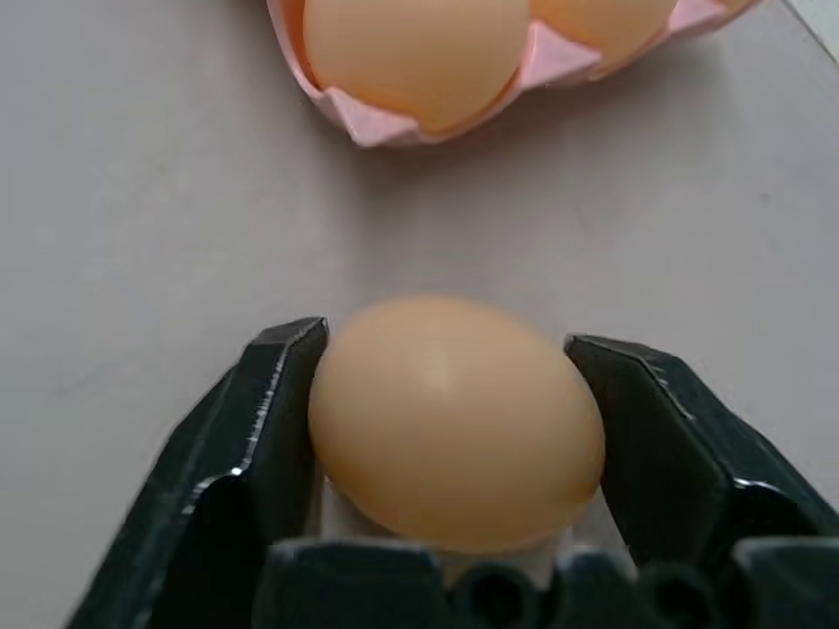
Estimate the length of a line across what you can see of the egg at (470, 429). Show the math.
Actual span: about 4.6 cm
Endpoints: (315, 378), (601, 473)
Span in pixels = sqrt((601 - 315)^2 + (473 - 378)^2) = 301 px
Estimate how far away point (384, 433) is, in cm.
7.1
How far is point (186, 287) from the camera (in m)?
0.10
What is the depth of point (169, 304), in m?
0.10
